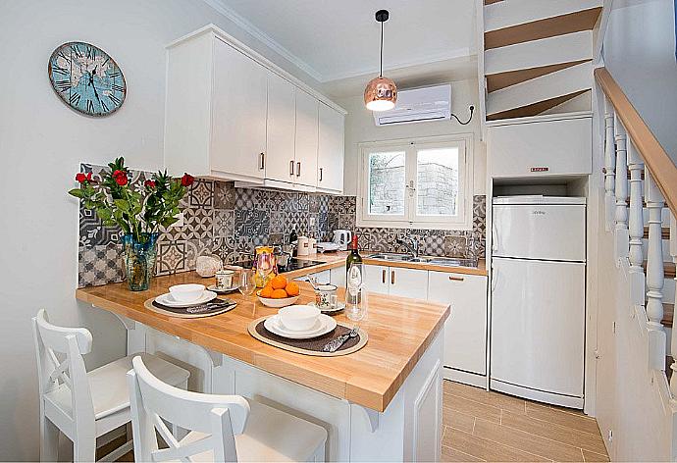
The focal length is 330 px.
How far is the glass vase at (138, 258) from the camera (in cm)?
168.8
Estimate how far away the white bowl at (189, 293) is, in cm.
143.5
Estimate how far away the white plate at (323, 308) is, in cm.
137.9
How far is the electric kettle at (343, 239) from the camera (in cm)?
381.6
